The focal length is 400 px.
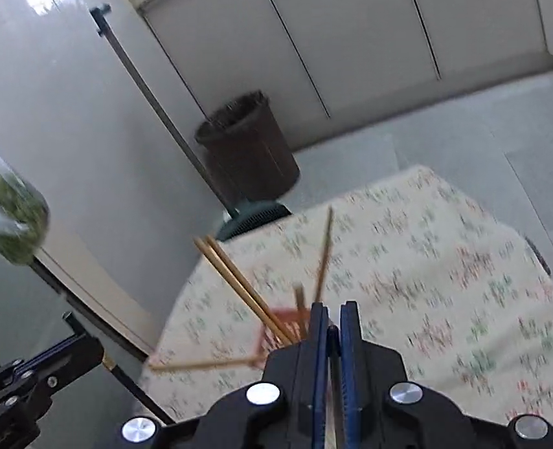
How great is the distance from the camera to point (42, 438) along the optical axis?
440 millimetres

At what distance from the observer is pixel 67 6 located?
2.769ft

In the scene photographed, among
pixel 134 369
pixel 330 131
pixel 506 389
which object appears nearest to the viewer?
pixel 506 389

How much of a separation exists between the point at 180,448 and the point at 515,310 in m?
0.43

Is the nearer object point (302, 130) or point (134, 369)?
point (134, 369)

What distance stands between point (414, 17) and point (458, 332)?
40.67 inches

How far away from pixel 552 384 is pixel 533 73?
1.23 metres

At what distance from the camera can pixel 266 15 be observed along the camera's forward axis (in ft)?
3.70

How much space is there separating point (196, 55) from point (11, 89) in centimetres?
71.3

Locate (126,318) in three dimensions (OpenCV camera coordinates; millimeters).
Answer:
(-278, 170, 683)

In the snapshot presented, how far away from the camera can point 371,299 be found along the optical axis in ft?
1.67

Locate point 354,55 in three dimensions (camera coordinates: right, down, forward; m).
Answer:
(0.239, -0.547, 1.187)

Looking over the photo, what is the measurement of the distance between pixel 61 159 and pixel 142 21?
2.181 ft

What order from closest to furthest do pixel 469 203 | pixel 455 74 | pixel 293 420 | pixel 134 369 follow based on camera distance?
pixel 293 420
pixel 469 203
pixel 134 369
pixel 455 74

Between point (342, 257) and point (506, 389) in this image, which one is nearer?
point (506, 389)

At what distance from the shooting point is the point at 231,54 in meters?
1.23

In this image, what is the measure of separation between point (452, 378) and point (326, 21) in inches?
43.04

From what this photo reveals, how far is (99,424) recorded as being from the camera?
1.832 feet

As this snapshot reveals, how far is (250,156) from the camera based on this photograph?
119.4 centimetres

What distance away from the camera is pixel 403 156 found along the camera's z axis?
3.786 ft

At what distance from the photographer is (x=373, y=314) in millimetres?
497

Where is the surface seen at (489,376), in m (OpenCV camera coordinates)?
(0.220, 0.165, 0.357)

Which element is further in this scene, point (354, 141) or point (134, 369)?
point (354, 141)
